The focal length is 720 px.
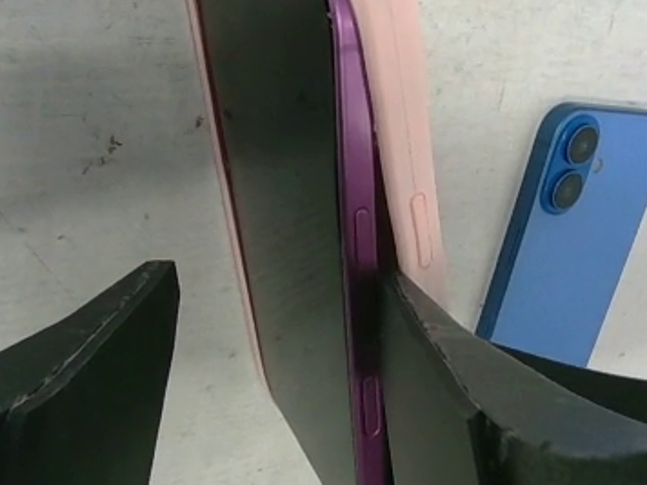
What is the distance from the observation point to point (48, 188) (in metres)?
0.177

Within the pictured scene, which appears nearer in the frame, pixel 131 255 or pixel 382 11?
pixel 382 11

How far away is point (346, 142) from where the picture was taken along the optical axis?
0.127m

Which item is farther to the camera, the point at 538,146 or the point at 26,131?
the point at 538,146

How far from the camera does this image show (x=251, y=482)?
26.1 cm

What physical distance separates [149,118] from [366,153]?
0.077 metres

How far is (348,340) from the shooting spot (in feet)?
0.494

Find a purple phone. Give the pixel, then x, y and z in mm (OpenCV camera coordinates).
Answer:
(282, 211), at (-10, -7, 165)

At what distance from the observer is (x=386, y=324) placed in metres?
0.134

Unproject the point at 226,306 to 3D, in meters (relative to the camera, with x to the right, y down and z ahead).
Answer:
(-0.030, 0.019, 0.221)

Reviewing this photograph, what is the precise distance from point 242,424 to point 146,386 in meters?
0.129

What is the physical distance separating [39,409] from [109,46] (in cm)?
11.7

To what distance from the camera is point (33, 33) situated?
159 millimetres

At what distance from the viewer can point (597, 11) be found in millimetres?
249

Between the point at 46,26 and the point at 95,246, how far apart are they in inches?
2.34

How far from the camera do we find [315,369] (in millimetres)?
176

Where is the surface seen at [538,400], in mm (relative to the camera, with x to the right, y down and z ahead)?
(24, 18, 83)

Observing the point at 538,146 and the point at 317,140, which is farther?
the point at 538,146
